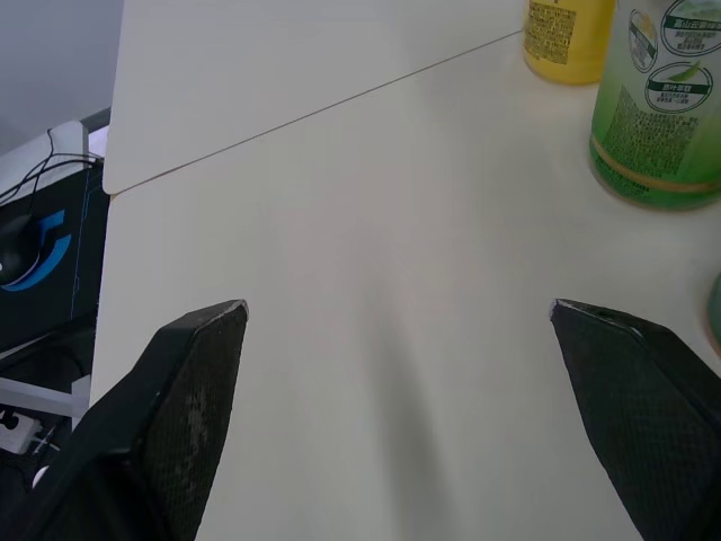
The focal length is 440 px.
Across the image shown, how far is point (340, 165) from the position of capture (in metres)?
0.254

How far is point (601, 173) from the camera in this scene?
0.201 metres

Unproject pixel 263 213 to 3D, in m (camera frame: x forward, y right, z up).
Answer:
(0.251, -0.056, 0.033)

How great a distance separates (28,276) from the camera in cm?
68.2

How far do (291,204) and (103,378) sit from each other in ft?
0.450

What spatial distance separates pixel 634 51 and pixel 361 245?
0.133m

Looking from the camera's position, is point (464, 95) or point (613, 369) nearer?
point (613, 369)

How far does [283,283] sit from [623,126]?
16.4 cm

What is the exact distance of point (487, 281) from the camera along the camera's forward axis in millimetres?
193

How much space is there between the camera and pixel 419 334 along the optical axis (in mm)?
190

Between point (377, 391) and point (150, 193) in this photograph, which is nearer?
point (377, 391)

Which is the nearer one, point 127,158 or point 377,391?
point 377,391

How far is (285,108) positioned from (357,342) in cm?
17.7

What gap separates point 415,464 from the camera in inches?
6.56

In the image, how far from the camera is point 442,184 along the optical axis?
0.226 metres

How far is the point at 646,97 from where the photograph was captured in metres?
0.156

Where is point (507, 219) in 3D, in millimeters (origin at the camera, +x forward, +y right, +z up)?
(205, 67, 25)
